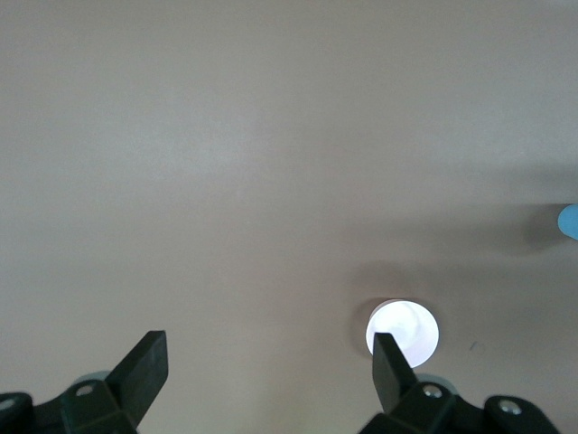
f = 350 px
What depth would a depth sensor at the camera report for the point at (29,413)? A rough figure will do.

4 in

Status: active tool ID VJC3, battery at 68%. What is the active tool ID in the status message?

VJC3

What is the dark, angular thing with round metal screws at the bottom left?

A gripper finger

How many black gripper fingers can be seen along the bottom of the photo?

Two

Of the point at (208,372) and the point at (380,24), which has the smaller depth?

The point at (380,24)

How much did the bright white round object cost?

The photo can't tell me that

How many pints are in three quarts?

Six pints

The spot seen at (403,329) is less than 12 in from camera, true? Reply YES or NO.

NO

